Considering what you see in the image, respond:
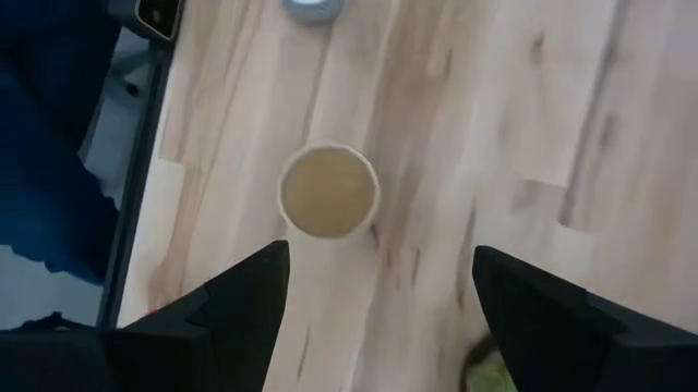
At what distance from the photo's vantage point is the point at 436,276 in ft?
0.998

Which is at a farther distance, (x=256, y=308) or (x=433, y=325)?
(x=433, y=325)

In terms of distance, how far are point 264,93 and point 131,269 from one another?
0.209m

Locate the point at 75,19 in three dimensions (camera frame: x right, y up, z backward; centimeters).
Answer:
(-47.6, 31.1, -60.4)

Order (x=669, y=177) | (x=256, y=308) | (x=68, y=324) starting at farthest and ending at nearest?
(x=68, y=324), (x=669, y=177), (x=256, y=308)

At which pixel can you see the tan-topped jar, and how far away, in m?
(329, 192), 0.202 m

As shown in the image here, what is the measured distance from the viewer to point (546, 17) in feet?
0.947

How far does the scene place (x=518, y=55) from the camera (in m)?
0.292

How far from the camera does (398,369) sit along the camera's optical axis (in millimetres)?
310

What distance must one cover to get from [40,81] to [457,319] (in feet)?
2.549

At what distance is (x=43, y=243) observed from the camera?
0.560 meters

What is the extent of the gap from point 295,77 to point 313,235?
17.2 cm

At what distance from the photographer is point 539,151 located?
0.293 m

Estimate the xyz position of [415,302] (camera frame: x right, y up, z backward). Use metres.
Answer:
(0.055, -0.089, -0.307)

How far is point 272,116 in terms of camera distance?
1.034 ft

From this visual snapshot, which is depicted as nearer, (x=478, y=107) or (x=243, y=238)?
(x=478, y=107)

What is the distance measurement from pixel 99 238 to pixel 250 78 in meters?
0.495

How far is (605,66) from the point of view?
285 mm
